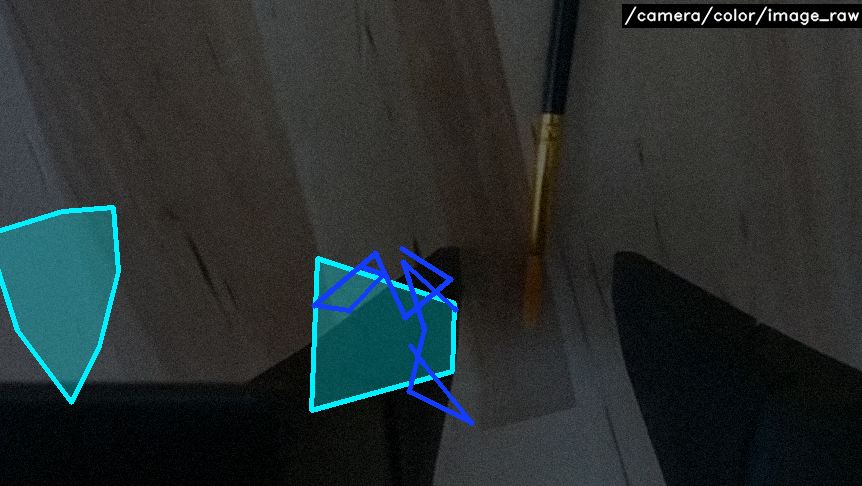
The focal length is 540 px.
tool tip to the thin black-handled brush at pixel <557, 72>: 42 millimeters
